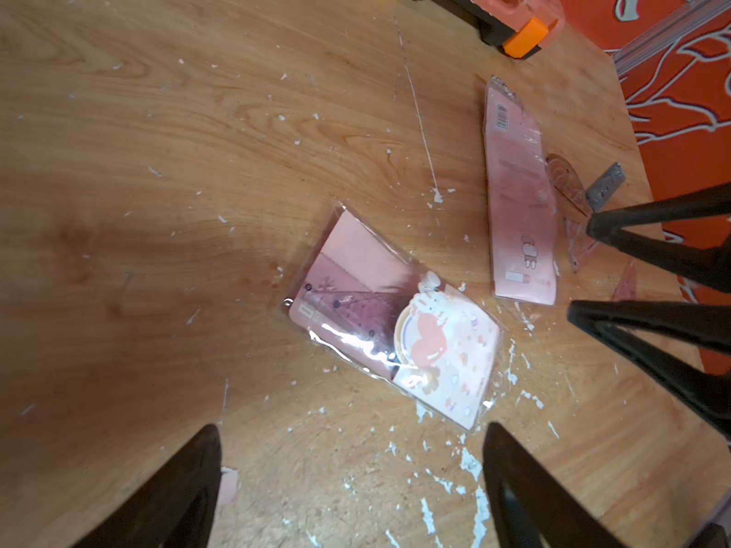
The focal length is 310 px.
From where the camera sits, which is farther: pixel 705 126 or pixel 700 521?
pixel 705 126

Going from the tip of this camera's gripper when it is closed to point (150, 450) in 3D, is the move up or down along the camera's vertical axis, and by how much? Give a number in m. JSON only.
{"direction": "down", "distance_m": 0.027}

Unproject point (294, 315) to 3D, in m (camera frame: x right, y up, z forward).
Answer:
(-0.043, -0.023, 0.183)

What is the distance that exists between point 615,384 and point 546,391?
136 millimetres

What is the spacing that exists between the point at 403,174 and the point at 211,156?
0.15 meters

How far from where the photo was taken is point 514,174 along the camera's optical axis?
0.33 m

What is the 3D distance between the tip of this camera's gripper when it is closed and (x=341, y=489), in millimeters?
107

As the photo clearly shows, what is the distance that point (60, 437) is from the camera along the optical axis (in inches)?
4.77

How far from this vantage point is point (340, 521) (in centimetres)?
17.5

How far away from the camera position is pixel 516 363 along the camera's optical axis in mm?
285

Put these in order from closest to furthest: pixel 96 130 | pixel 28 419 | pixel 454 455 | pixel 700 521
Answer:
pixel 28 419
pixel 96 130
pixel 454 455
pixel 700 521

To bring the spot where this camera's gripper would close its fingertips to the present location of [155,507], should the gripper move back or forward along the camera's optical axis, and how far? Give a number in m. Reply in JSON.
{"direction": "back", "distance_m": 0.032}

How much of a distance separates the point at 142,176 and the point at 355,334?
0.484 feet

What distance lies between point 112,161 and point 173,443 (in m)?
0.13

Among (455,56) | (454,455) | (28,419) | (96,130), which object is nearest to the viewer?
(28,419)

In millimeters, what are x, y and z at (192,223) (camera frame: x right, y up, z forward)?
(-95, 26, 163)

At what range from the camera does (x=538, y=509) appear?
0.07 m

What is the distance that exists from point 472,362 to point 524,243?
139 millimetres

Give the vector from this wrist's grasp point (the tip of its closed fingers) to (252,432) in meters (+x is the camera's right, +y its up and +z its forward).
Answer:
(-0.054, -0.030, 0.063)

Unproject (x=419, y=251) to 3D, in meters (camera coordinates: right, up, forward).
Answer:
(0.043, 0.017, 0.248)

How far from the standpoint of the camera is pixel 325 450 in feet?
0.58

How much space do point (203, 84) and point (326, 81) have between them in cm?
9.2

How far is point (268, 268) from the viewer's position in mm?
180

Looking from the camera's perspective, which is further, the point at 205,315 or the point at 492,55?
the point at 492,55

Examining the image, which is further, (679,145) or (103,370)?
(679,145)

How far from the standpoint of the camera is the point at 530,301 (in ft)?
1.01

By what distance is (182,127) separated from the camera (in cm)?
16.9
